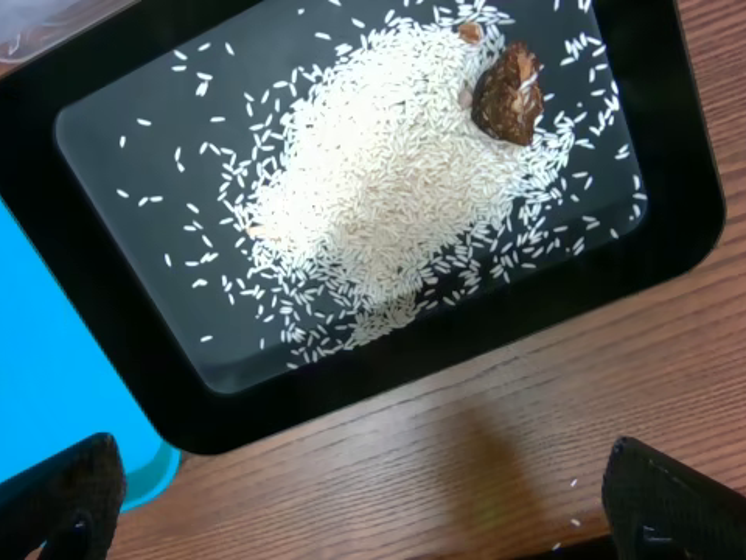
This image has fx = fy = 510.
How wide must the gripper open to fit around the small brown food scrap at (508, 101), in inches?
1.2 in
